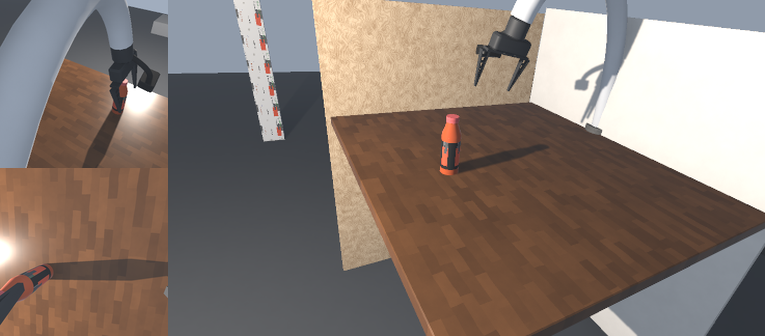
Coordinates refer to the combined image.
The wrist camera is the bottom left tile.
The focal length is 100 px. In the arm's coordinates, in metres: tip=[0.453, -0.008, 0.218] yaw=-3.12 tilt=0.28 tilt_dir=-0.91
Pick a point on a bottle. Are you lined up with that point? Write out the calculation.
Bottle: pixel (30, 280)
Going straight down, the gripper lands at: (99, 252)
Error right in the image ≈ -0.129 m
Error up in the image ≈ -0.050 m
Image right, in the arm's axes = (cos(yaw), sin(yaw)) = (cos(-3.12), sin(-3.12)) = (-1.000, -0.022)
Image up, in the arm's axes = (-sin(yaw), cos(yaw)) = (0.022, -1.000)
Move = error right * image right + error up * image up = -0.129 * (-1.000, -0.022) + (-0.050) * (0.022, -1.000) = (0.128, 0.053) m
Target = tip + move = (0.453, -0.008) + (0.128, 0.053) = (0.581, 0.045) m
Length of the move = sqrt(0.128^2 + 0.053^2) = 0.139 m
Lined up (within 0.02 m)? 0.139 >= 0.02, so no
